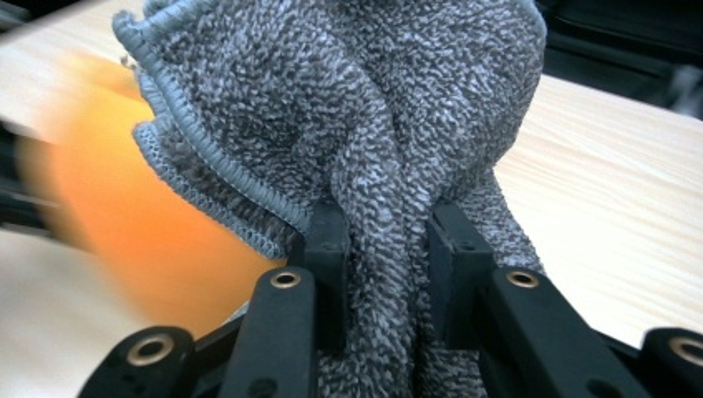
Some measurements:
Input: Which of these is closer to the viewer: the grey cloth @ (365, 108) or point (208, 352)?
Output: point (208, 352)
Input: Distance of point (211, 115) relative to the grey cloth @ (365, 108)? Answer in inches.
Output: 1.5 in
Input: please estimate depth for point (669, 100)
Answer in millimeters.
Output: 1160 mm
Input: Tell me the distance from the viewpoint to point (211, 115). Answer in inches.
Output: 3.5 in
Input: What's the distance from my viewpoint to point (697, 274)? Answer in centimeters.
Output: 27.7 cm
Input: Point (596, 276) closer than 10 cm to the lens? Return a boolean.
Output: false
